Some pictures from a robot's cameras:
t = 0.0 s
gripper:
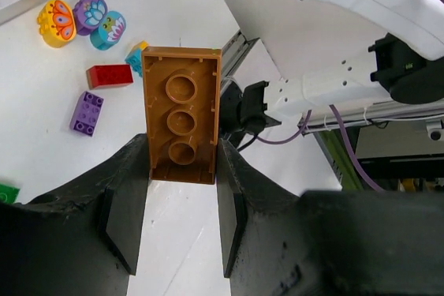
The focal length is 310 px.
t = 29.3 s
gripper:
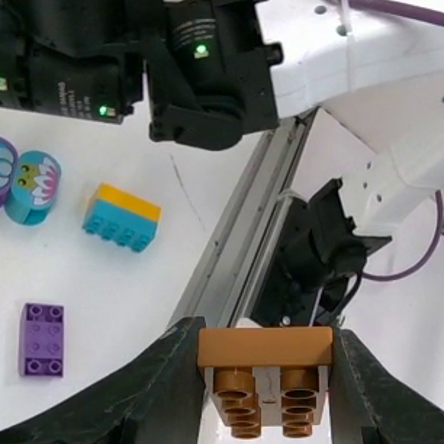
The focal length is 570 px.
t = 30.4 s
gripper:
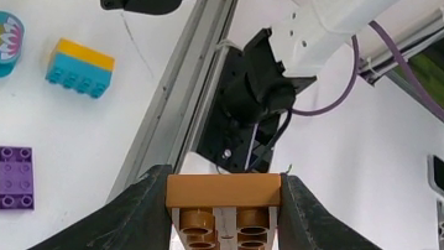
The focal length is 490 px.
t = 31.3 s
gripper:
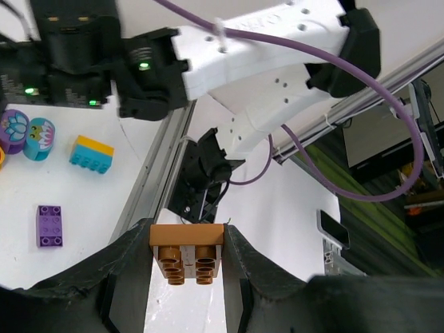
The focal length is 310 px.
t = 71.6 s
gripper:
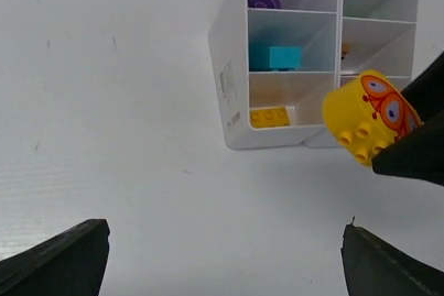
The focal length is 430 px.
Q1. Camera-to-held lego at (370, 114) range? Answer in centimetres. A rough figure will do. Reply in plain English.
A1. The scene depth at the held lego at (370, 114) is 26 centimeters.

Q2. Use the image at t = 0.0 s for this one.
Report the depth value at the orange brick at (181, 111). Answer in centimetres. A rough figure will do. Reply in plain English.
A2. The range from the camera to the orange brick at (181, 111) is 13 centimeters.

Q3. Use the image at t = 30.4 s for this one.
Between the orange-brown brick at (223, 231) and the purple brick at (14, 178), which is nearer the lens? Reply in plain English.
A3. Out of the purple brick at (14, 178) and the orange-brown brick at (223, 231), closest to the camera is the orange-brown brick.

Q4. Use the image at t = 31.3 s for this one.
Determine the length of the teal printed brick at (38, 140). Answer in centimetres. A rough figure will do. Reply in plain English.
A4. The real-world length of the teal printed brick at (38, 140) comes to approximately 7 centimeters.

